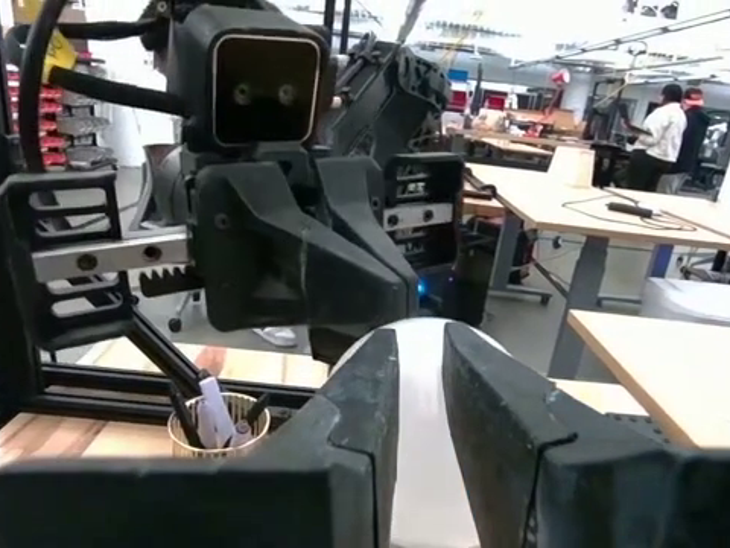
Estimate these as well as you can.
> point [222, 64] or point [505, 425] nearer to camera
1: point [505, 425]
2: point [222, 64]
1
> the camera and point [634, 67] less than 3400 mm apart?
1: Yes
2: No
2
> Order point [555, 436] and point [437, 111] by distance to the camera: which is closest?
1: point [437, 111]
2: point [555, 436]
2
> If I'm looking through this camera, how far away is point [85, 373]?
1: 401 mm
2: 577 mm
2
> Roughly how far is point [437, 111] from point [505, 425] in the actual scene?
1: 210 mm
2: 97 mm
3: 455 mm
3
